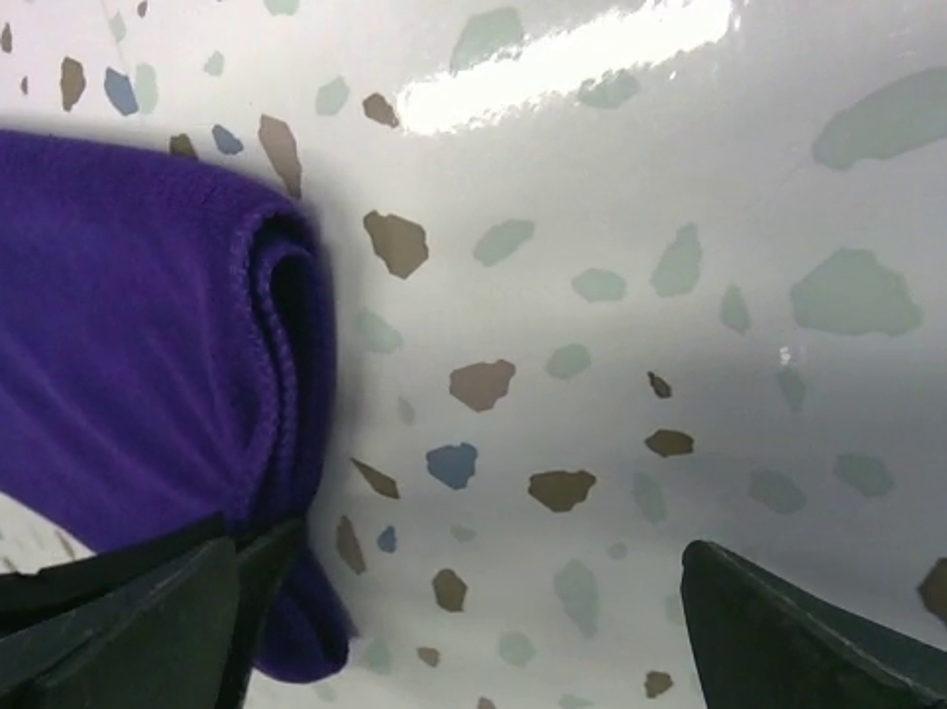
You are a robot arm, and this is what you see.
Which side of the fingers is the purple towel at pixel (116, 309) on, and how far over?
=> left 11.0 cm
How far is it, along the gripper's heading, from the fingertips to the purple towel?
=> approximately 11.4 cm
